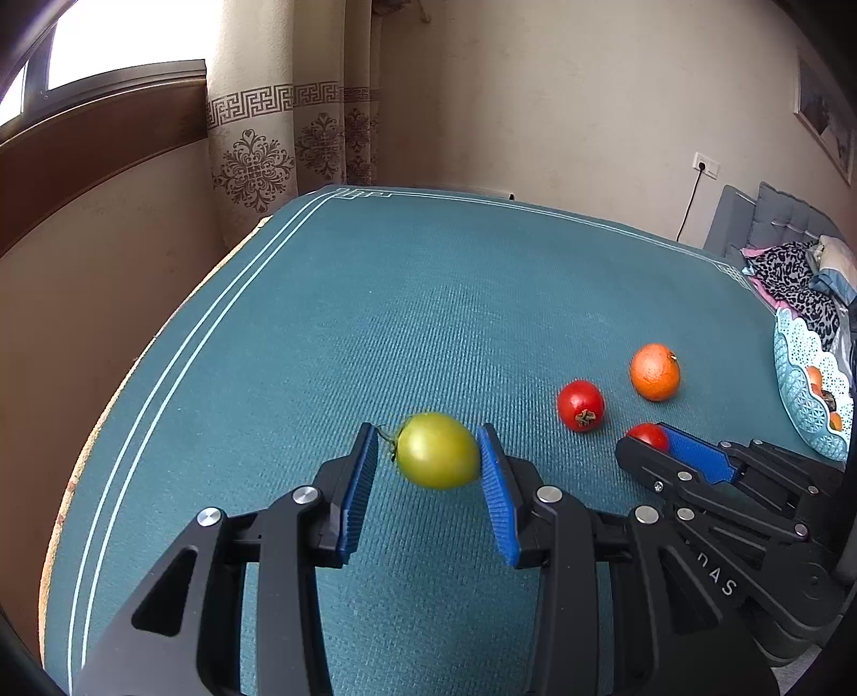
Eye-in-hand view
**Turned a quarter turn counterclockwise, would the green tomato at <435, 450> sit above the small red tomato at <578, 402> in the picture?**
No

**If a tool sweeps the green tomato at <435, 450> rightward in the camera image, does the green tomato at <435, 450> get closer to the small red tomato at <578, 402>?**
Yes

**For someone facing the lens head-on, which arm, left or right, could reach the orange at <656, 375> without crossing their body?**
Left

